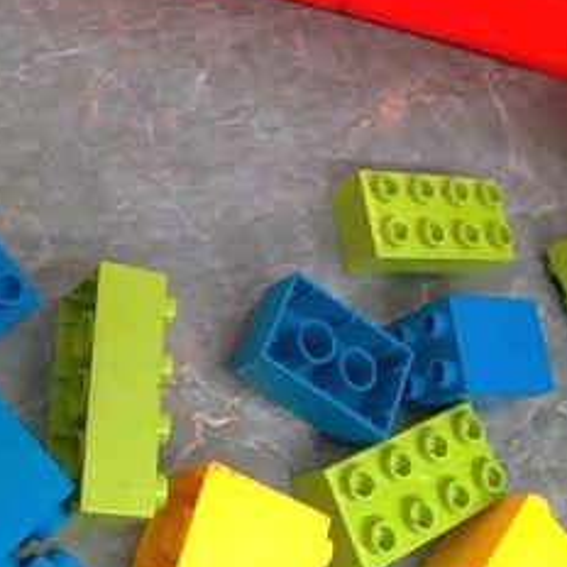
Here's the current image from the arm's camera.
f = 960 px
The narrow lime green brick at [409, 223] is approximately 3.4 centimetres in width.
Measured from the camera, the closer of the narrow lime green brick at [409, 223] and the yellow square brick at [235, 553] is the yellow square brick.
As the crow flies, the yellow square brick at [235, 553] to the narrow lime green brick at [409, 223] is 13.4 centimetres.
